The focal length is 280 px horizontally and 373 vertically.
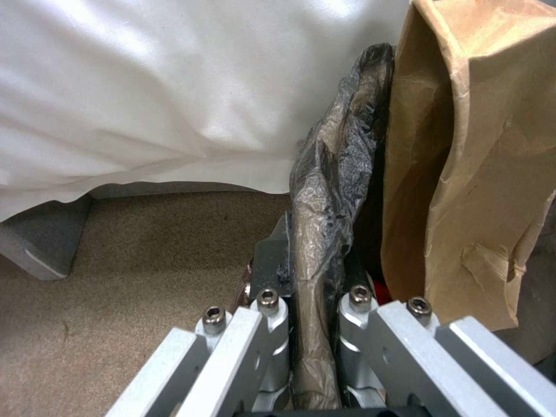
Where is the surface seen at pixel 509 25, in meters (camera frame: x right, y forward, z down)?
(0.082, 0.098, -0.049)

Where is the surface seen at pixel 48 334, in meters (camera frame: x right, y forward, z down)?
(-0.403, 0.492, 0.164)

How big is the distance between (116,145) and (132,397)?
0.233 m

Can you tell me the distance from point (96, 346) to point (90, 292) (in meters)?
0.084

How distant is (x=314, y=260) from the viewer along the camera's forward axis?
0.342ft

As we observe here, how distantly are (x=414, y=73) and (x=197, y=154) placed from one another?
19.6cm

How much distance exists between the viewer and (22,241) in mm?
455

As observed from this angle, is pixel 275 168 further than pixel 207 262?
No

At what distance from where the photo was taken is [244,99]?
0.682 feet

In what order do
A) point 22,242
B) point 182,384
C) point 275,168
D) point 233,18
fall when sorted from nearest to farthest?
point 182,384 < point 233,18 < point 275,168 < point 22,242

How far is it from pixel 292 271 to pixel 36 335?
0.595 metres

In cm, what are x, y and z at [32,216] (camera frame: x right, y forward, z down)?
(-41.1, 46.8, 0.8)

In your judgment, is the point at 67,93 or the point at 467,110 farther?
the point at 67,93

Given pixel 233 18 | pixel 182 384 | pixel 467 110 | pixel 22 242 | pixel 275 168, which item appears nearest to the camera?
pixel 182 384

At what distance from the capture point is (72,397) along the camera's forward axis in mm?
446

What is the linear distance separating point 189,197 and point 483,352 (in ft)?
1.881

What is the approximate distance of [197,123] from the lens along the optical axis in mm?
227

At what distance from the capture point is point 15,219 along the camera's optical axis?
0.441 m

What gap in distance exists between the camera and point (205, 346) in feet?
0.288

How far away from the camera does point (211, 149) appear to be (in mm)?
248

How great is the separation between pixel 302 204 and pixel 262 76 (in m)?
0.108

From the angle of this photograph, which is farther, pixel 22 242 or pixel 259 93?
pixel 22 242

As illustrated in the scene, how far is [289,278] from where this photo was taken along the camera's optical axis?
0.362 ft
